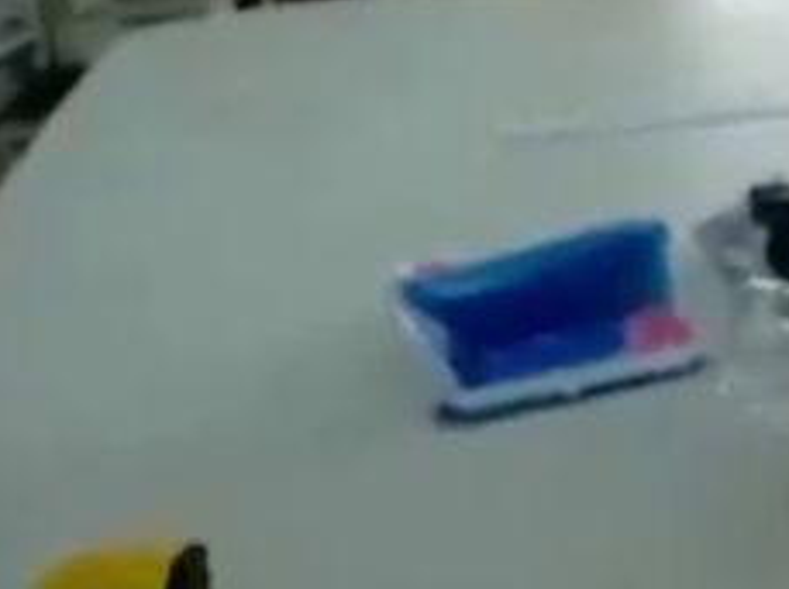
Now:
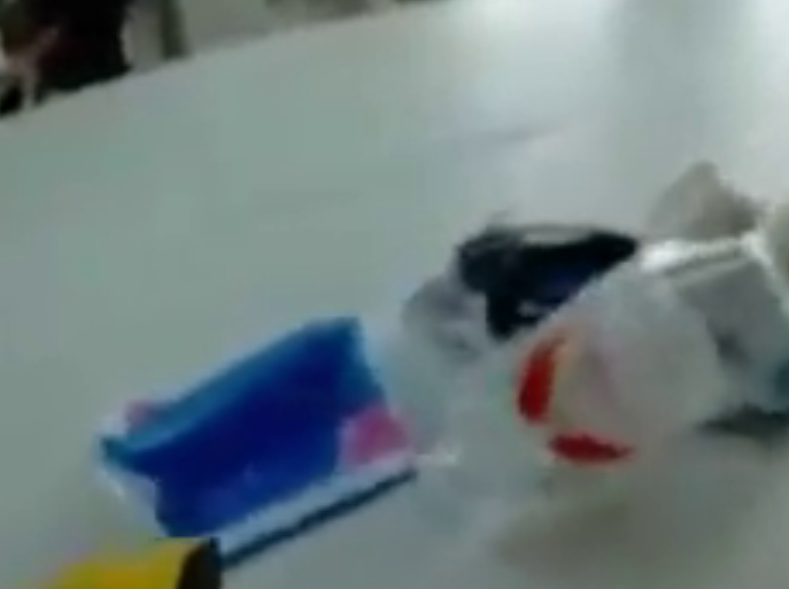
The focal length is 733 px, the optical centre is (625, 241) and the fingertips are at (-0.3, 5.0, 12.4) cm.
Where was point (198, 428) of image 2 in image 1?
[501, 289]
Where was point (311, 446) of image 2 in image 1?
[596, 328]
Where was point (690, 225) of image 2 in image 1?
out of view
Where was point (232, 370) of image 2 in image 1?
[533, 248]
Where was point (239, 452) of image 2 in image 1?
[530, 321]
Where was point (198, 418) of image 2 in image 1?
[500, 281]
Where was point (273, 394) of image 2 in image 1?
[570, 276]
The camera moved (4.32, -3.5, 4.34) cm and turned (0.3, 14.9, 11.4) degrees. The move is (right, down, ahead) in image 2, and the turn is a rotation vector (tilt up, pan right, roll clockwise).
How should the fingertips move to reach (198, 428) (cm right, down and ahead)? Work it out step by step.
Match in image 1: (501, 289)
Lens distortion: too large to triangulate
Estimated depth ~ 26.0 cm
Right of the camera ~ -17.8 cm
Down from the camera ~ 7.8 cm
From the fingertips = (right, down, depth) - fingertips = (-17.8, 7.8, 26.0) - (-0.3, 5.0, 12.4) = (-17.5, 2.8, 13.6) cm
Would the fingertips close on that exact spot? no
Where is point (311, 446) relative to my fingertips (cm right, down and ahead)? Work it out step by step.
Match in image 1: (596, 328)
Lens distortion: too large to triangulate
Estimated depth ~ 28.8 cm
Right of the camera ~ -13.6 cm
Down from the camera ~ 8.9 cm
From the fingertips = (right, down, depth) - fingertips = (-13.6, 8.9, 28.8) - (-0.3, 5.0, 12.4) = (-13.3, 3.9, 16.4) cm
Would the fingertips close on that exact spot? no
